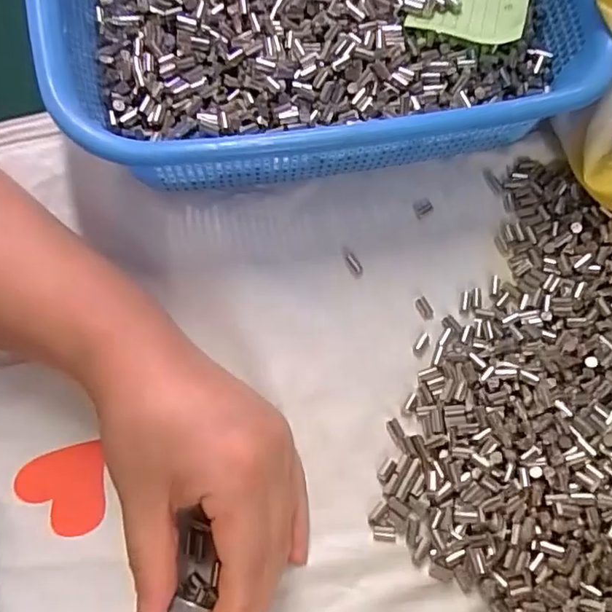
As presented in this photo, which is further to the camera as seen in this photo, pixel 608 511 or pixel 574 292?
pixel 574 292

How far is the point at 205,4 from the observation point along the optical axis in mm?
319

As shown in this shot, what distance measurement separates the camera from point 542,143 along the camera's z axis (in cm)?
34.1

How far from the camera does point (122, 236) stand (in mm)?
312

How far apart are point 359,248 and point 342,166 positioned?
1.83 inches

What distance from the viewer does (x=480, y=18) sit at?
0.313 m

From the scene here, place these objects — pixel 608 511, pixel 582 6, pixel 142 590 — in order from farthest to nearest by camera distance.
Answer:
pixel 582 6 > pixel 608 511 > pixel 142 590

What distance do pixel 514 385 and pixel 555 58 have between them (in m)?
0.190

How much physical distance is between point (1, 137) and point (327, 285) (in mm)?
197

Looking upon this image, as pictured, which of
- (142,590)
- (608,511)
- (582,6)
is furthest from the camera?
(582,6)

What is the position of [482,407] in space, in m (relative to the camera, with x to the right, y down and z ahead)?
(0.091, 0.052, 0.287)

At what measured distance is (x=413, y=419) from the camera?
29.6 cm

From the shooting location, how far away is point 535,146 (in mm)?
341

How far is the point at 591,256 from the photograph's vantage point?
310 millimetres

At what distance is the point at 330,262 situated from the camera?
1.042 ft

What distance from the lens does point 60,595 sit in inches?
10.49

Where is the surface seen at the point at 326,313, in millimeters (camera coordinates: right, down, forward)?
(12, 4, 310)

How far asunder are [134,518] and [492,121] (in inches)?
9.30

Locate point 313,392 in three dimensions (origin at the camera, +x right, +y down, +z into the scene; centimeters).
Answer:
(0.5, 4.4, 29.6)

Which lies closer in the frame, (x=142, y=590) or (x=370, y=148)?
(x=142, y=590)

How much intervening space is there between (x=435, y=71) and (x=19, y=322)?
244 millimetres

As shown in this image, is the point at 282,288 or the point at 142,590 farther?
the point at 282,288
